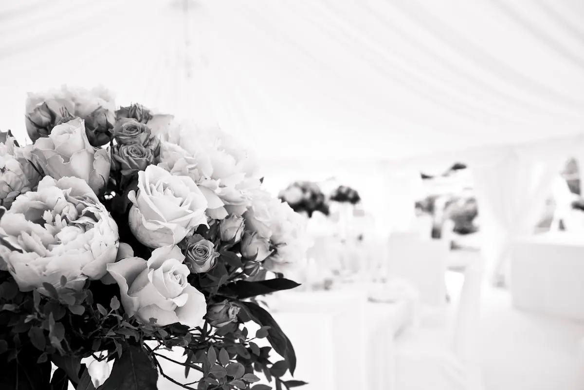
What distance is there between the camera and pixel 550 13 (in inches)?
101

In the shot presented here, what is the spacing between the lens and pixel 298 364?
3.39 feet

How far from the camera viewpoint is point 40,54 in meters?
3.35

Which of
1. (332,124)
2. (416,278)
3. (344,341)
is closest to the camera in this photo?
(344,341)

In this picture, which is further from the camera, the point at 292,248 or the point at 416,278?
the point at 416,278

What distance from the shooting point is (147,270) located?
1.45ft

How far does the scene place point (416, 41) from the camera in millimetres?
3168

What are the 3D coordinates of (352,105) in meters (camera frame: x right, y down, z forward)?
(0.74, -1.10, 5.00)

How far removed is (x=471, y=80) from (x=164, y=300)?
3.92 metres

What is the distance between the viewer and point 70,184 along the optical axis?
46 centimetres

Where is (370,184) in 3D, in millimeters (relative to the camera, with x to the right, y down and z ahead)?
(1580, -210, 8141)

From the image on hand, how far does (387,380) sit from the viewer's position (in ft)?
7.66

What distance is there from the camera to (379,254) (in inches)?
133

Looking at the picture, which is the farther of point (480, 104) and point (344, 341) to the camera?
point (480, 104)

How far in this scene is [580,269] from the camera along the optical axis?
435 cm

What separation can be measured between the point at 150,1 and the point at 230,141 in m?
3.29

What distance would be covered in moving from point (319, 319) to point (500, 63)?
3137mm

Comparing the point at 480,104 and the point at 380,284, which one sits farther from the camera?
the point at 480,104

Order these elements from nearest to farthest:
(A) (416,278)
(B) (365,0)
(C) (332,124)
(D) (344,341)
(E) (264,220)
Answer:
(E) (264,220) < (D) (344,341) < (B) (365,0) < (A) (416,278) < (C) (332,124)

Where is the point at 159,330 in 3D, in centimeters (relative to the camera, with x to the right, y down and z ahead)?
(-14, 15, 44)

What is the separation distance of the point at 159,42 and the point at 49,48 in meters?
1.14

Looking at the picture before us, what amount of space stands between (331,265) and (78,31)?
9.20ft

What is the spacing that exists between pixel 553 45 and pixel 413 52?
0.99m
